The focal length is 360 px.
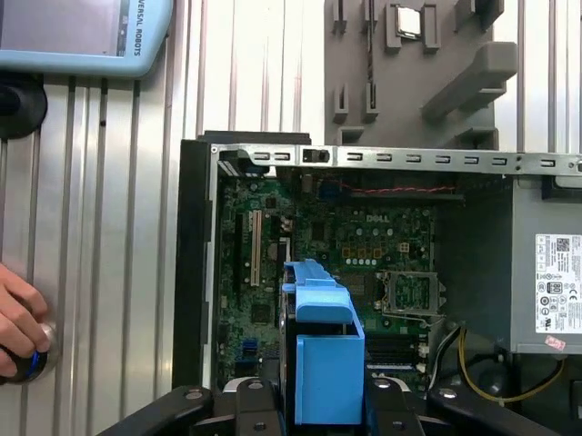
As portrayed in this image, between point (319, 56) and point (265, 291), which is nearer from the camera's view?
point (265, 291)

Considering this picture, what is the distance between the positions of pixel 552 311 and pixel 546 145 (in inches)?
10.34

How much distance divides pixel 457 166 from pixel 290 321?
21.0 centimetres

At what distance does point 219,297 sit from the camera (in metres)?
0.411

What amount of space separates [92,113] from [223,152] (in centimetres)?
26.9

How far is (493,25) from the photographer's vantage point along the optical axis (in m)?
0.445

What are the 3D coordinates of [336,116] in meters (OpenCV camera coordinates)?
(0.057, -0.124, 0.425)

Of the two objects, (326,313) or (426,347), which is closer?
(326,313)

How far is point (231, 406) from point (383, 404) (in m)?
0.045

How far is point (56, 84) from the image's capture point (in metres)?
0.444

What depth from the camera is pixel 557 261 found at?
281mm

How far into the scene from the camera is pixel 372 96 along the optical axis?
16.26 inches

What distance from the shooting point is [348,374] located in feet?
0.362

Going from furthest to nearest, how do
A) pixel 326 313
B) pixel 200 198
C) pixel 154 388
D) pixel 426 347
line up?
pixel 154 388
pixel 426 347
pixel 200 198
pixel 326 313

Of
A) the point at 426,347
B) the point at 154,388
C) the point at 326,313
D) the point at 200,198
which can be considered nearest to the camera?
the point at 326,313

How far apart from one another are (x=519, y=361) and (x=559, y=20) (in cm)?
42.8

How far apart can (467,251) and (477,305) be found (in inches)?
2.09

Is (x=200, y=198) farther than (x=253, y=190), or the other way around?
(x=253, y=190)

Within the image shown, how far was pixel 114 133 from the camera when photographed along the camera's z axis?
0.443 metres

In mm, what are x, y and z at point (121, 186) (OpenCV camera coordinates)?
(-205, -44, 440)

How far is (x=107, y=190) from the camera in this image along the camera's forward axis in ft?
1.443

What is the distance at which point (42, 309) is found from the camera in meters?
0.411

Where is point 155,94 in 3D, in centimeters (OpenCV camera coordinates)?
(-16.6, -15.8, 44.5)
